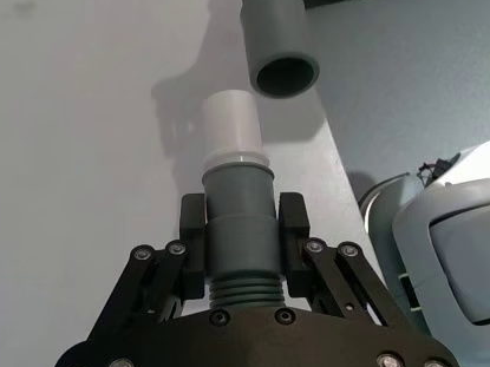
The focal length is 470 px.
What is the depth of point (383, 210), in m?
0.876
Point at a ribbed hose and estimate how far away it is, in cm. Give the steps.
Position in the image: (259, 290)
Edge pixels: (210, 292), (282, 290)
Apparent size = sqrt((282 - 210)^2 + (292 - 290)^2) = 72 px
Actual size ≈ 2.4 cm
Distance from the camera = focal length * actual size / apparent size = 470 * 2.4 / 72 = 15.7 cm
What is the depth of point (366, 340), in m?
0.114
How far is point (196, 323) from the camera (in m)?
0.120
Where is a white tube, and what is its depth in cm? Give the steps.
Position in the image: (230, 115)
Edge pixels: (205, 131), (259, 127)
Apparent size = sqrt((259 - 205)^2 + (131 - 127)^2) = 54 px
Actual size ≈ 2.2 cm
Distance from the camera = focal length * actual size / apparent size = 470 * 2.2 / 54 = 19.1 cm
